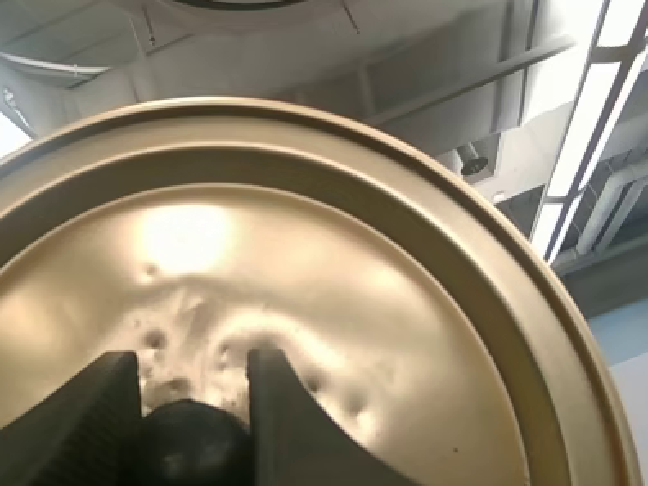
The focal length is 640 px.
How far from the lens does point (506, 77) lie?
2.290 metres

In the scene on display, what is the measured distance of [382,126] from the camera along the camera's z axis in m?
2.322

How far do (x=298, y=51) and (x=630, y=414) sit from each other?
1650mm

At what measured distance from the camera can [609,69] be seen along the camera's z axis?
218.4 cm

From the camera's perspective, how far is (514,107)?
2465 millimetres

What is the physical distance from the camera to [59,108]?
208.2 centimetres

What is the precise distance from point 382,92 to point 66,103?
42.83 inches

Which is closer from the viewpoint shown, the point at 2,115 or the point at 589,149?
the point at 2,115

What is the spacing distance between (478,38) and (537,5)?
196mm

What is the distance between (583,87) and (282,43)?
1.083m

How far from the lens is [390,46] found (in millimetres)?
1983

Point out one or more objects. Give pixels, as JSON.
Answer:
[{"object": "lid", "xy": [383, 318]}]

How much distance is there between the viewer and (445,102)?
7.595 feet

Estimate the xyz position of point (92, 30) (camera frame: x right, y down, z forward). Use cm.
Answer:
(-97.0, -89.4, 255.2)

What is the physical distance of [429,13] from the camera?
194.2 cm

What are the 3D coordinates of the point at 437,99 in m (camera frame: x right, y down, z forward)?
(0.397, -0.511, 2.273)
